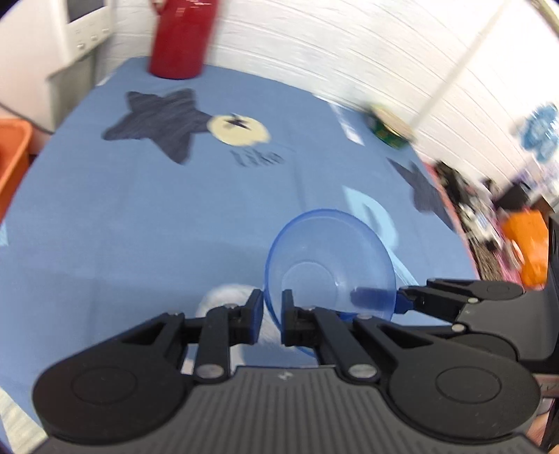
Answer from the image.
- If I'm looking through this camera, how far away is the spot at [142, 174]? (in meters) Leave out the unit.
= 0.295
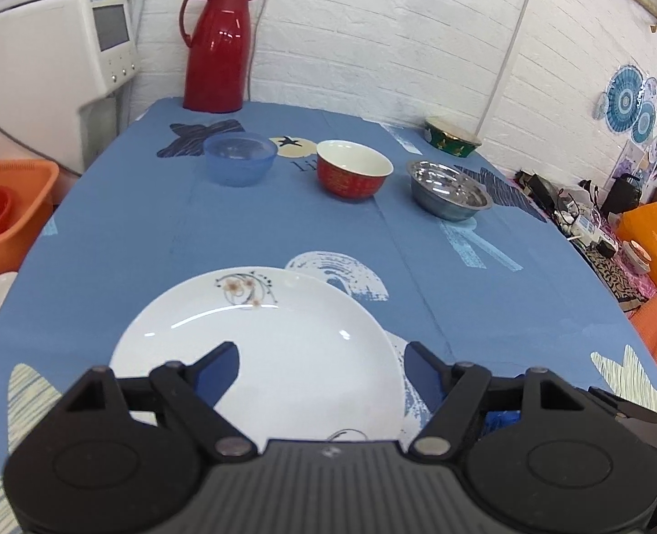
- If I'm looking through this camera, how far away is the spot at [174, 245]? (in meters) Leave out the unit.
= 0.312
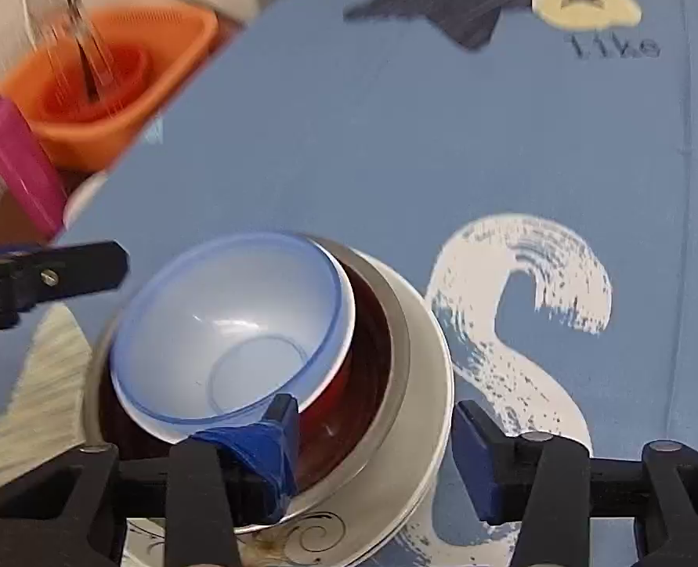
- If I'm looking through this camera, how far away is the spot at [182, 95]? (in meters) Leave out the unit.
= 0.486
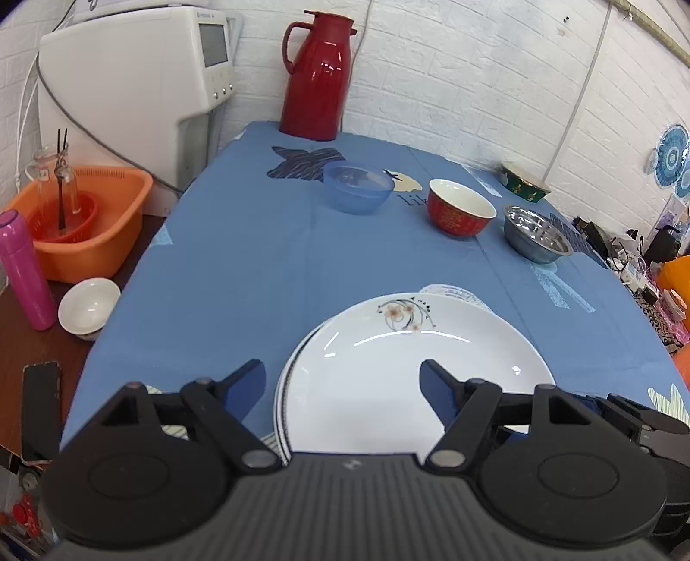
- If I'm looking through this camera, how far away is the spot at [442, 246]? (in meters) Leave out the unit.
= 0.420
